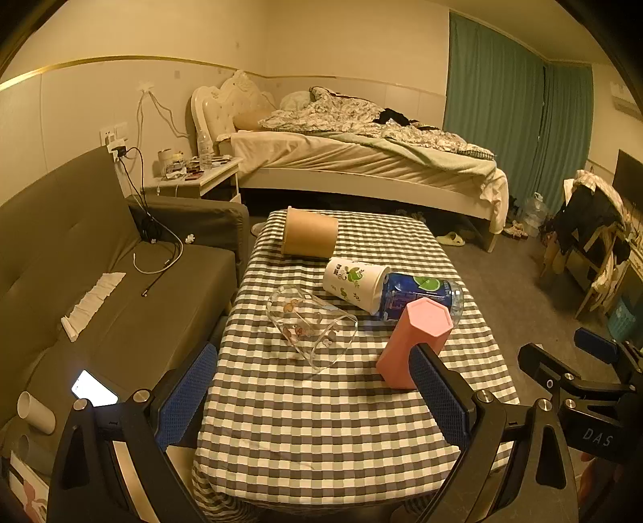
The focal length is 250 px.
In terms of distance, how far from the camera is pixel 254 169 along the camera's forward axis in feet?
4.60

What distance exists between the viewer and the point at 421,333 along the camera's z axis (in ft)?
0.68

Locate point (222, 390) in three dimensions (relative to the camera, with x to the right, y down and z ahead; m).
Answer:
(-0.100, 0.128, 0.242)

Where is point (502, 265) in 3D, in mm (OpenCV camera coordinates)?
(1361, -76, 1384)

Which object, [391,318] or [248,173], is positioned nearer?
[391,318]

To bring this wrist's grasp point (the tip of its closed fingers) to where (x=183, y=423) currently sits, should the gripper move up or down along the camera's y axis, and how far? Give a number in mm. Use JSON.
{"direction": "down", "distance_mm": 21}

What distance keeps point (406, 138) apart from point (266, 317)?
4.791ft

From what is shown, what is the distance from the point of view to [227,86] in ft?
4.61

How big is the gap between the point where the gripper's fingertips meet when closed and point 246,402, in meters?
0.16

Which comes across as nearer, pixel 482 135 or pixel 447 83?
pixel 447 83

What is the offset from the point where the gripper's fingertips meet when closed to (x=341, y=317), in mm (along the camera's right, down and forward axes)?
(41, 23, 207)

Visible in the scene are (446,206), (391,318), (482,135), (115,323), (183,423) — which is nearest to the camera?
(183,423)

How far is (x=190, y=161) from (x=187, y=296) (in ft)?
2.99

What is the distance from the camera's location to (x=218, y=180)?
3.748 feet

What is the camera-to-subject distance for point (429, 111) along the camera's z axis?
2.14 metres

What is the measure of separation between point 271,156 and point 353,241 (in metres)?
1.15

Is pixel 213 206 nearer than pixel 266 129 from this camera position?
Yes

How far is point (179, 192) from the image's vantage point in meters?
0.97

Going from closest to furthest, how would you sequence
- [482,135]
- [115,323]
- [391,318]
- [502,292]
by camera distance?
[391,318]
[115,323]
[502,292]
[482,135]

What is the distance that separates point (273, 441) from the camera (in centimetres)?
20.3

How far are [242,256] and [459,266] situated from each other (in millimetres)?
1258

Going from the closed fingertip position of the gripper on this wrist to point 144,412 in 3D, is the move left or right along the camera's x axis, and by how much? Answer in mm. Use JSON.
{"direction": "left", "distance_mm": 54}

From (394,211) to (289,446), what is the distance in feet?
5.52

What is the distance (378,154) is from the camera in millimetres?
1282

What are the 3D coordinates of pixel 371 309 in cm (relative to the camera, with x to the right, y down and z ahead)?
(7.8, 4.3, 31.5)

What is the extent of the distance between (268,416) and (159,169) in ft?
4.55

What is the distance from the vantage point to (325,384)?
0.850ft
